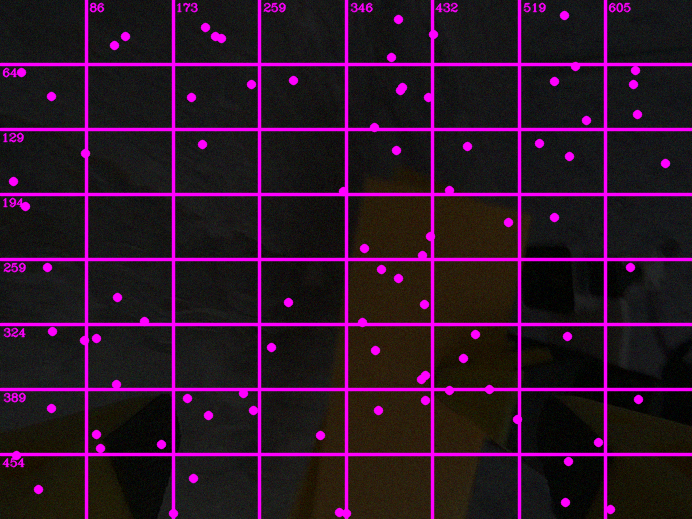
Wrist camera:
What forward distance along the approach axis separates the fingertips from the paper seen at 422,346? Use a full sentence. For the fingertips to be even with the paper seen at 422,346, the arm must advance 0.099 m.
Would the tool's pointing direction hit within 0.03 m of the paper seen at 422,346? no
